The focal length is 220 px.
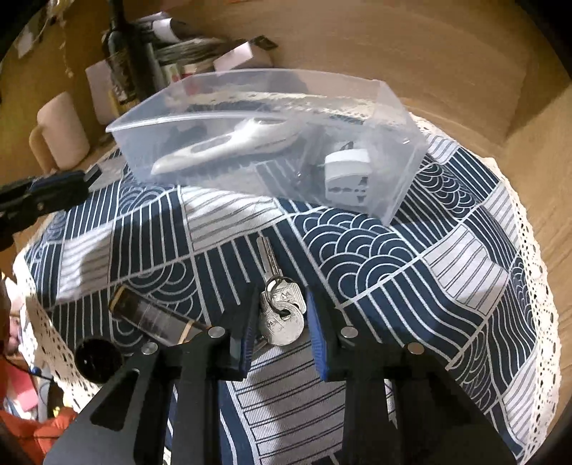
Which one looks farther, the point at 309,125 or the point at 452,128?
the point at 452,128

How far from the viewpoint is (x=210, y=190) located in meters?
0.180

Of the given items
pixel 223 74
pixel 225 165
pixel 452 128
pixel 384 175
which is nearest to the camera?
pixel 384 175

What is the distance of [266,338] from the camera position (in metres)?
0.108

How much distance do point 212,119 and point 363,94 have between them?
0.628 feet

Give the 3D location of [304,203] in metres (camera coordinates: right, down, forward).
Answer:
(0.018, -0.026, 0.170)

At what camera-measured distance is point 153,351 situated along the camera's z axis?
0.061 metres

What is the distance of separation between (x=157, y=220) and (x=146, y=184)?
0.060m

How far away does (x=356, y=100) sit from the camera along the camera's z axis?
0.222 metres

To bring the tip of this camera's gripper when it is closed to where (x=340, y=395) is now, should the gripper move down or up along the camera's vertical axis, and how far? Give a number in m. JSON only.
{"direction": "down", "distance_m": 0.044}

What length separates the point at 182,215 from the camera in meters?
0.166

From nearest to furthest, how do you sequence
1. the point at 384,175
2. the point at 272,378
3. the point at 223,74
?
1. the point at 272,378
2. the point at 384,175
3. the point at 223,74

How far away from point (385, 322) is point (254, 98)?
300 mm

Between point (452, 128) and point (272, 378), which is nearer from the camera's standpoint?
point (272, 378)

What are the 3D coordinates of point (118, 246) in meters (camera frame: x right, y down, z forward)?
(-0.137, 0.008, 0.149)

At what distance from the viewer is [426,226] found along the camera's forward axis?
15.6cm

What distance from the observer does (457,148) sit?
20.4 cm

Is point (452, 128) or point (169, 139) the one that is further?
point (452, 128)

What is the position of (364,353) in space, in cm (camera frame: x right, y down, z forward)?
(2.9, 4.0, 6.5)

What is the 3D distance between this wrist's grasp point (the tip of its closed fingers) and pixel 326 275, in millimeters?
30

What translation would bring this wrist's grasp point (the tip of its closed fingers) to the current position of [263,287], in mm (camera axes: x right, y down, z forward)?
(-12, -7, 1)

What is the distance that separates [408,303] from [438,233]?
7.6 centimetres

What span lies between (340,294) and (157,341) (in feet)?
0.366

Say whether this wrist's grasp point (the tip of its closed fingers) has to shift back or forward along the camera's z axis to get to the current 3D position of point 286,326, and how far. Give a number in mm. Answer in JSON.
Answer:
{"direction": "back", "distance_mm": 19}

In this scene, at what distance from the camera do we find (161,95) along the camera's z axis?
0.621ft

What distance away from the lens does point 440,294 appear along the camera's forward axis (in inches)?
4.70

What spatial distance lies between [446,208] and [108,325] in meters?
0.299
